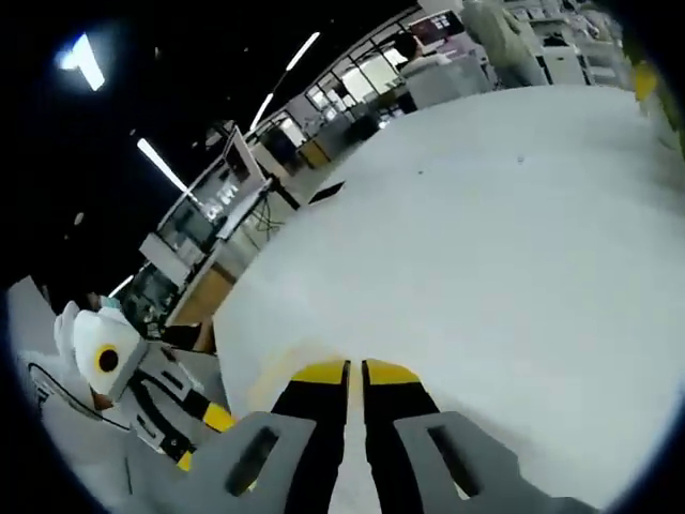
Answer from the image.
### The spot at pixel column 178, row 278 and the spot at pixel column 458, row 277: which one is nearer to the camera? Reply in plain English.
The nearer one is the spot at pixel column 458, row 277.

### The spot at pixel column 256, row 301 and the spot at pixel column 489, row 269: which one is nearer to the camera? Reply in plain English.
The nearer one is the spot at pixel column 489, row 269.

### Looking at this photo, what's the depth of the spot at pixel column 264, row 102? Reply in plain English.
It's roughly 4.02 metres from the lens.

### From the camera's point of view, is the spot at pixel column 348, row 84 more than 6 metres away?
no

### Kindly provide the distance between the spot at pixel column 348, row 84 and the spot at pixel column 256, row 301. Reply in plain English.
I get 5.17 metres.

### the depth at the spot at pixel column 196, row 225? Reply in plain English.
Maybe 4.22 metres.

